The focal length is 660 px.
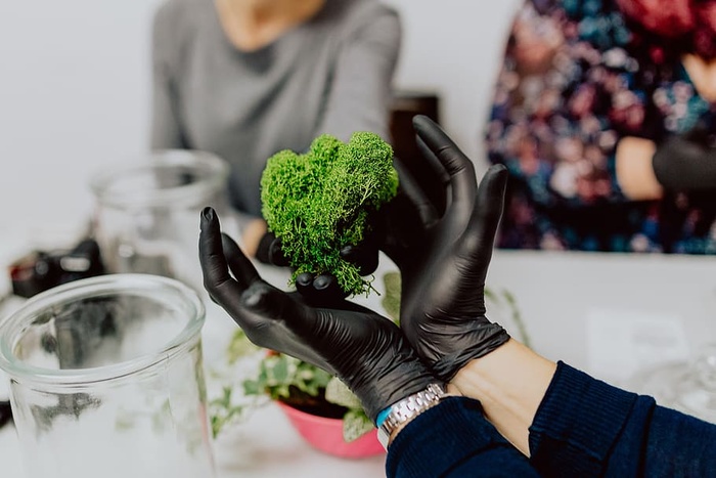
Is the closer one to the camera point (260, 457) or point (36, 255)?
point (260, 457)

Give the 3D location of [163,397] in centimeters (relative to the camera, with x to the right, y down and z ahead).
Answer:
(-18, 15, 62)

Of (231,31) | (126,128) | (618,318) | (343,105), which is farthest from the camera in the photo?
(126,128)

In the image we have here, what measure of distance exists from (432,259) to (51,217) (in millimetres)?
1923

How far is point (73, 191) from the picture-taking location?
2.21 m

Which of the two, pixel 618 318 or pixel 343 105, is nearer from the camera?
pixel 618 318

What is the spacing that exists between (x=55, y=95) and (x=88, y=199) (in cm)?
35

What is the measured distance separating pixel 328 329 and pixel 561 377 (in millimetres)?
224

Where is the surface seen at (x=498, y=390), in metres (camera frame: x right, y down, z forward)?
(0.14, 0.15, 0.64)

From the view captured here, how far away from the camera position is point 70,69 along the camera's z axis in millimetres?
2057

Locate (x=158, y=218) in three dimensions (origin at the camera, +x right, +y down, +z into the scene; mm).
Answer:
(-294, -30, 971)

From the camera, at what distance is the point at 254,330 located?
1.89 ft

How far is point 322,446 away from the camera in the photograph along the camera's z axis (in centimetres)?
72

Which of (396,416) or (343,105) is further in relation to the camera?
(343,105)

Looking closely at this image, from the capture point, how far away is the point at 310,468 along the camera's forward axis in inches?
28.3

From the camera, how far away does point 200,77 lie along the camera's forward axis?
4.89 feet

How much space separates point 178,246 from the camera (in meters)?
0.99

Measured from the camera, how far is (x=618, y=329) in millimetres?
935

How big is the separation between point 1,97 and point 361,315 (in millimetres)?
1925

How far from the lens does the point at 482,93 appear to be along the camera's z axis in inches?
76.9

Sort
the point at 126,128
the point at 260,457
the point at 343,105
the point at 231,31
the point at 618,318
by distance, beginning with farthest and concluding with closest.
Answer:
1. the point at 126,128
2. the point at 231,31
3. the point at 343,105
4. the point at 618,318
5. the point at 260,457

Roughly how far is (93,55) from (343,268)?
5.77 ft

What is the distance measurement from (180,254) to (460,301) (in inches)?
20.4
